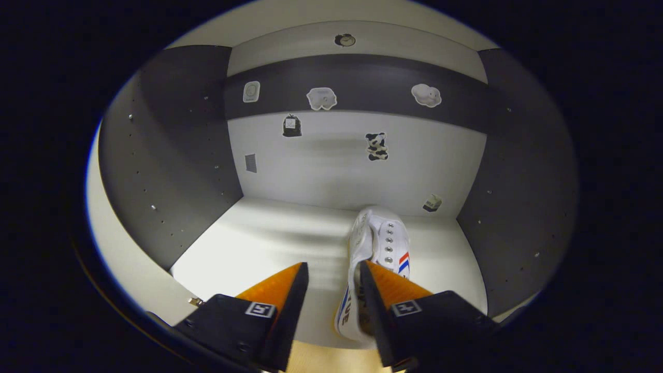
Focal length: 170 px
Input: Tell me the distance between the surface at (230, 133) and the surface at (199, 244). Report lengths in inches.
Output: 9.9 in
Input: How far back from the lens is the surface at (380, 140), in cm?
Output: 23.4 cm
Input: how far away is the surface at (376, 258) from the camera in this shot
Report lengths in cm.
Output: 14.7 cm
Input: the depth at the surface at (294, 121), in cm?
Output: 24.2 cm
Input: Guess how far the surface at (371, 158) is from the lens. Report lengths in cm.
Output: 25.3 cm
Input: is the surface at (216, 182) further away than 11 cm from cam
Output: yes
